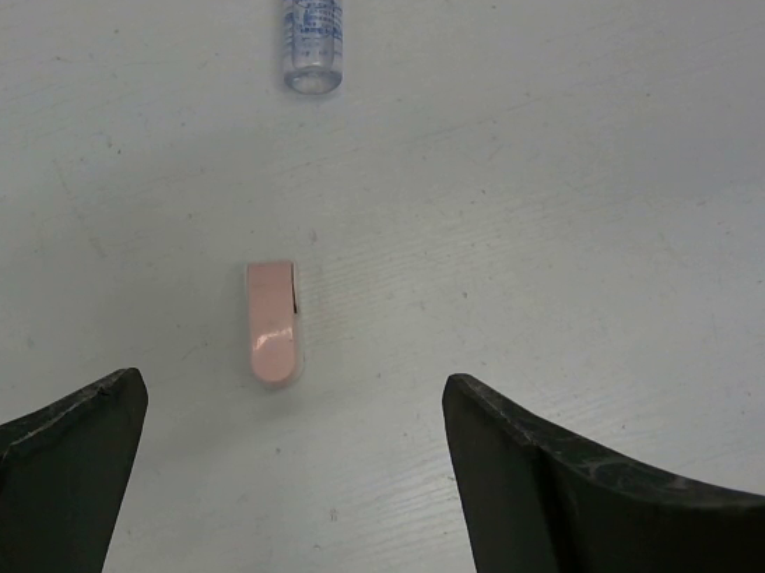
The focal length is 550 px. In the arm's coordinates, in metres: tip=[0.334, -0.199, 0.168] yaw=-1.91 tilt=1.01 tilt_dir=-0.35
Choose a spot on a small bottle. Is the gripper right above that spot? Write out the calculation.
Small bottle: at (311, 31)
Spot straight below the gripper: (299, 386)
Gap right in the image ≈ 0.005 m
Gap up in the image ≈ 0.186 m
Image right, in the arm's axes = (cos(yaw), sin(yaw)) = (cos(-1.91), sin(-1.91)) = (-0.333, -0.943)
Image up, in the arm's axes = (-sin(yaw), cos(yaw)) = (0.943, -0.333)
Move = gap right × image right + gap up × image up = 0.005 × (-0.333, -0.943) + 0.186 × (0.943, -0.333) = (0.174, -0.067) m
Target = tip + move = (0.334, -0.199) + (0.174, -0.067) = (0.508, -0.266) m
Length of the move = √(0.174² + (-0.067)²) = 0.186 m
Lined up (within 0.02 m)? 0.186 ≥ 0.02, so no
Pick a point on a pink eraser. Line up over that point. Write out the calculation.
Pink eraser: at (272, 338)
Spot straight below the gripper: (299, 386)
Gap right in the image ≈ -0.013 m
Gap up in the image ≈ 0.022 m
Image right, in the arm's axes = (cos(yaw), sin(yaw)) = (cos(-1.91), sin(-1.91)) = (-0.333, -0.943)
Image up, in the arm's axes = (-sin(yaw), cos(yaw)) = (0.943, -0.333)
Move = gap right × image right + gap up × image up = -0.013 × (-0.333, -0.943) + 0.022 × (0.943, -0.333) = (0.025, 0.005) m
Target = tip + move = (0.334, -0.199) + (0.025, 0.005) = (0.359, -0.194) m
Length of the move = √(0.025² + 0.005²) = 0.025 m
Lined up to begin with (within 0.02 m)? 0.025 ≥ 0.02, so no
